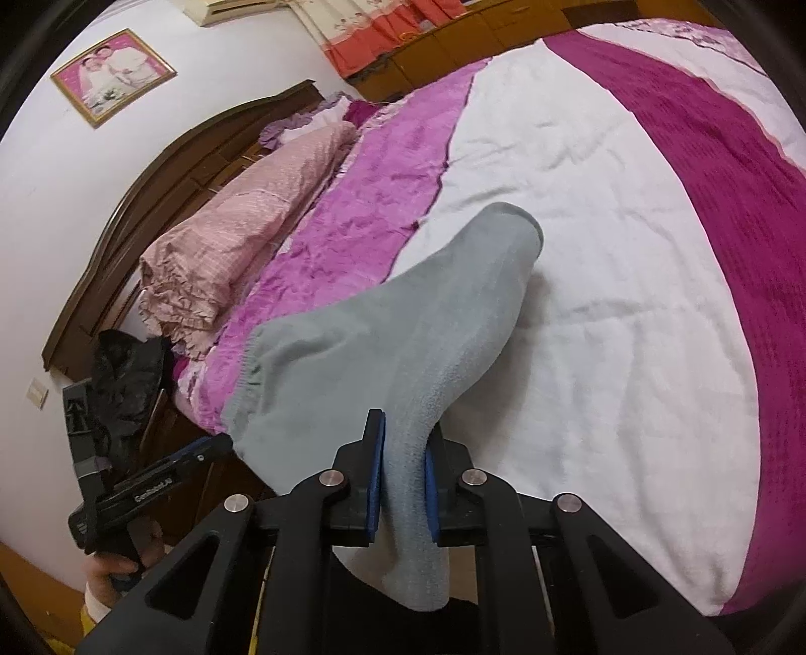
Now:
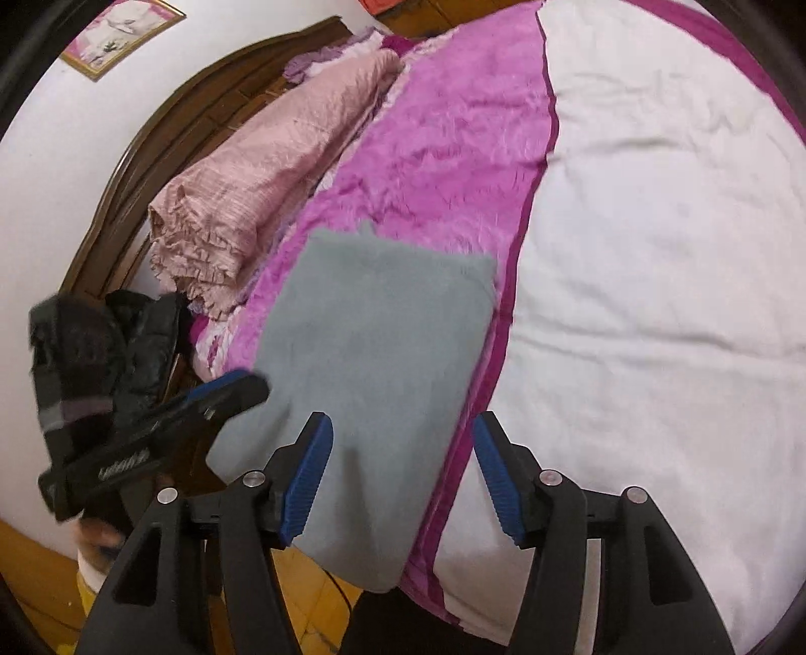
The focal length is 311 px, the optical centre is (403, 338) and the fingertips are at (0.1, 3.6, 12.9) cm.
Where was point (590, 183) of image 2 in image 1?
[433, 235]
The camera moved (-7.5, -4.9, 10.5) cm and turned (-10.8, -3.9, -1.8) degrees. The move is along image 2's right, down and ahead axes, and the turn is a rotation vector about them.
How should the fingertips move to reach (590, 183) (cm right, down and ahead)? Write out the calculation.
Same point in image 1: (433, 235)
Lens distortion: too large to triangulate
Depth ≈ 16.9 cm
Right of the camera ≈ 13.2 cm
Down from the camera ≈ -10.9 cm
From the fingertips = (right, down, depth) - fingertips = (13.2, -10.9, 16.9) - (0.1, 3.6, 12.9) = (13.1, -14.5, 4.0) cm
Between the fingers? no
